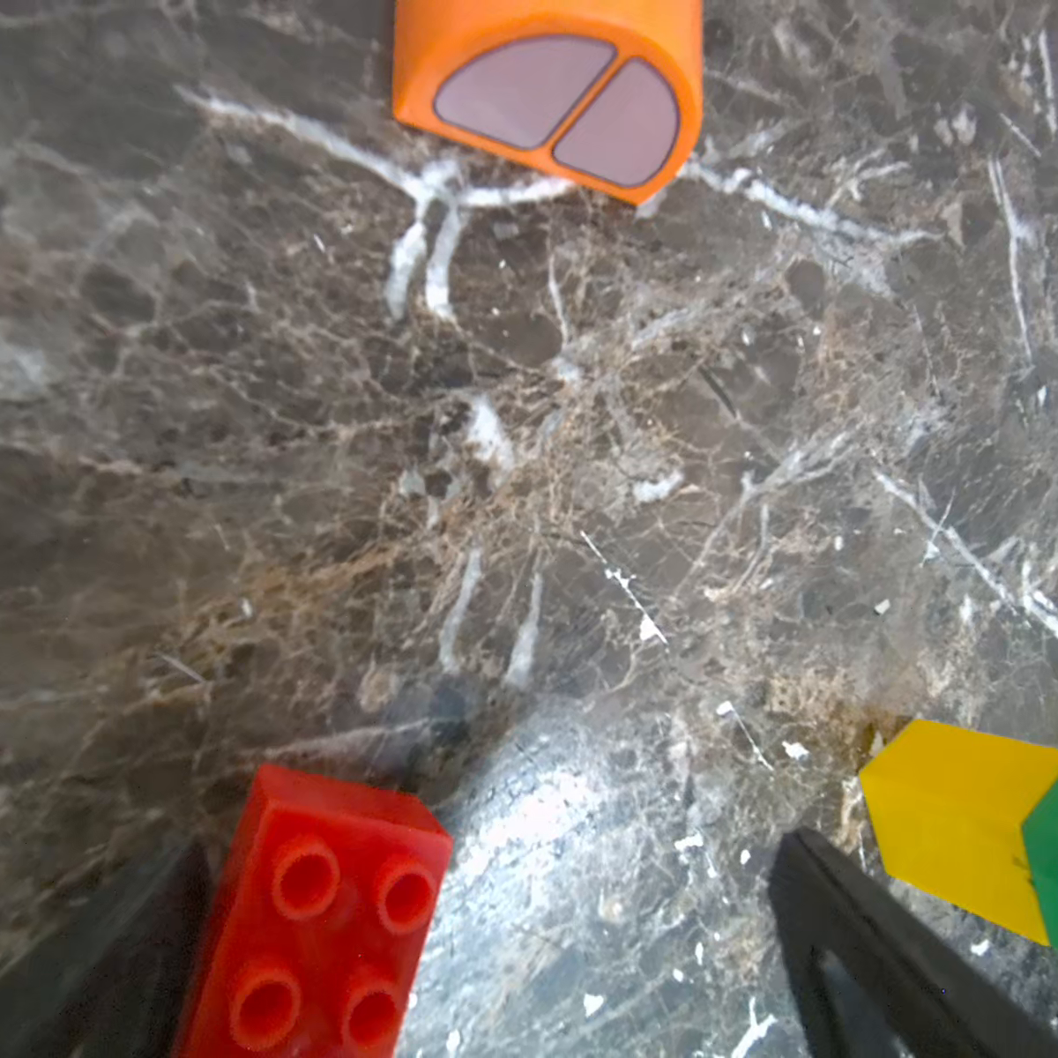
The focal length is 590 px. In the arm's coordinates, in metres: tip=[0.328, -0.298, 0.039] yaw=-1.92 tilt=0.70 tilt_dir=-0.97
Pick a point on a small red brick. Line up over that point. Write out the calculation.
Small red brick: at (323, 915)
Where the gripper would land: (429, 812)
Gap right in the picture ≈ -0.026 m
Gap up in the picture ≈ -0.002 m
Picture right, in the arm's axes = (cos(yaw), sin(yaw)) = (cos(-1.92), sin(-1.92)) = (-0.342, -0.940)
Picture up, in the arm's axes = (-sin(yaw), cos(yaw)) = (0.940, -0.342)
Move = gap right × picture right + gap up × picture up = -0.026 × (-0.342, -0.940) + (-0.002) × (0.940, -0.342) = (0.007, 0.025) m
New position = tip + move = (0.328, -0.298) + (0.007, 0.025) = (0.335, -0.273) m
Length of the move = √(0.007² + 0.025²) = 0.026 m
Lined up before the move (within 0.02 m)? 0.026 ≥ 0.02, so no
